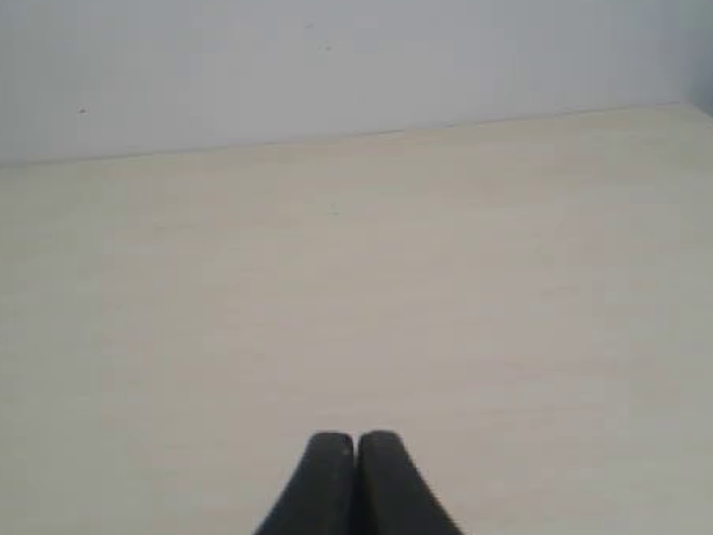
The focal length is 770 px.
I want to know how far the spot at (567, 261) is from the camera. Answer in meters. Answer: 0.501
What's the distance to the spot at (247, 444) from the camera position? Answer in meters. Answer: 0.372
I want the one farther from the camera, the spot at (46, 256) or the spot at (58, 444). Answer: spot at (46, 256)
What is the distance between the camera and the spot at (526, 466)? Answer in meters. Answer: 0.356
What's the straight distance from the spot at (567, 261) over to the spot at (46, 256)? Answer in meters. Answer: 0.346
If you stretched a string from the spot at (526, 466) straight to the spot at (668, 182), how long would it be? Answer in meters. Answer: 0.323
